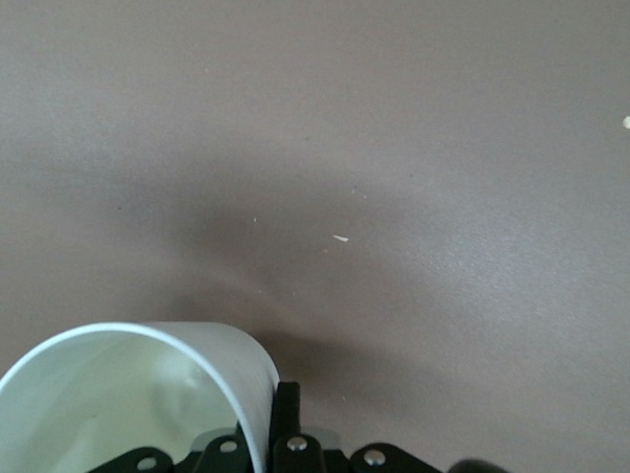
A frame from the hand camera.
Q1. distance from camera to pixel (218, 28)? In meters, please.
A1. The depth is 0.209 m.

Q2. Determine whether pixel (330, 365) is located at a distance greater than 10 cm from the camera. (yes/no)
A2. Yes

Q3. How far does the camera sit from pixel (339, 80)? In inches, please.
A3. Estimated at 8.0 in.

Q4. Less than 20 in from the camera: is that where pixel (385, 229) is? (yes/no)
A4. Yes

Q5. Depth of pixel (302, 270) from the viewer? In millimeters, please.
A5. Around 205 mm.

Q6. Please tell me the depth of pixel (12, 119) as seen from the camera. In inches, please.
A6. I'd say 8.6 in.

